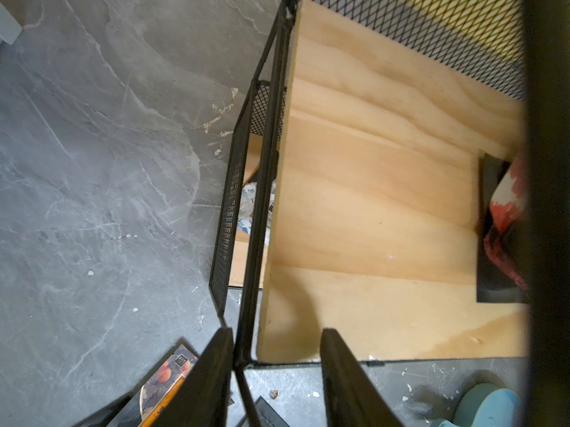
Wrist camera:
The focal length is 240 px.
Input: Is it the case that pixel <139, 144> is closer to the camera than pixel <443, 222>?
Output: No.
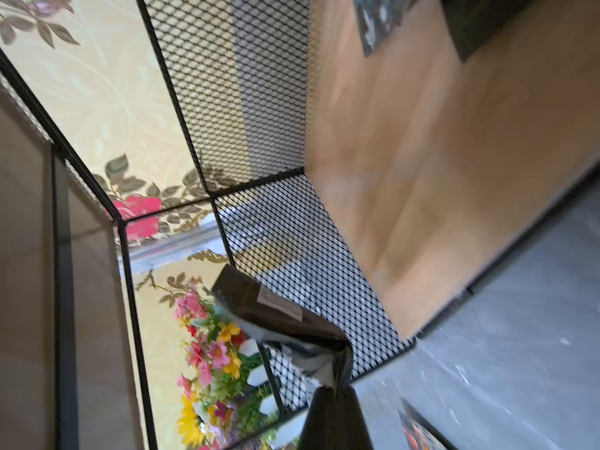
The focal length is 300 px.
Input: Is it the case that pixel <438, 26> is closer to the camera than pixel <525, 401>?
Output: Yes.
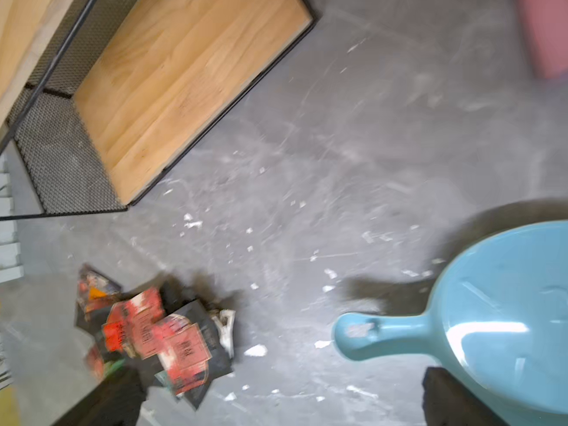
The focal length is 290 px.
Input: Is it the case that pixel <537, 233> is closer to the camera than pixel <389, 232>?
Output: Yes.
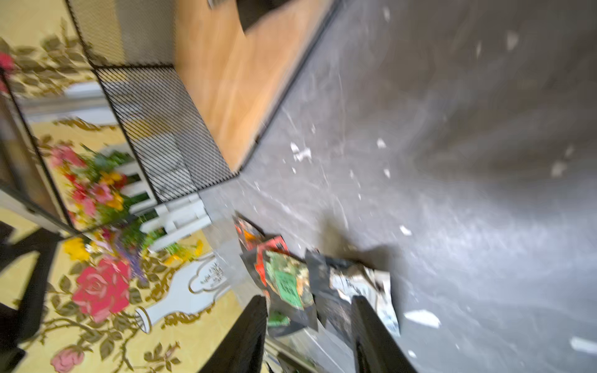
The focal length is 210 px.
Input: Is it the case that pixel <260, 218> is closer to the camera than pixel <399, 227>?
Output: No.
